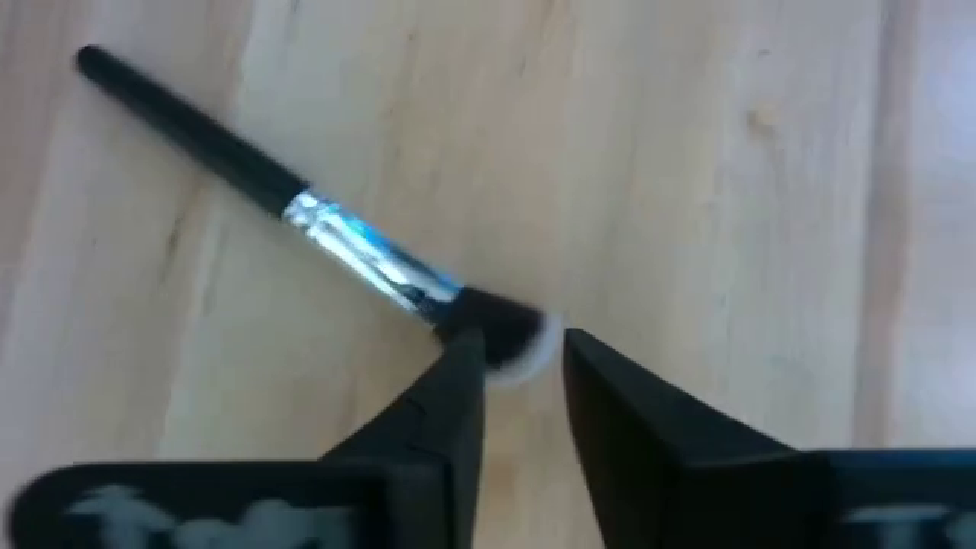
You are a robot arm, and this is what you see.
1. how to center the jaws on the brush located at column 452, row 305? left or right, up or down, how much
Left: 0.7 inches / up: 0.1 inches.
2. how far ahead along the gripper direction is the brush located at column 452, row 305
Approximately 0.7 inches.
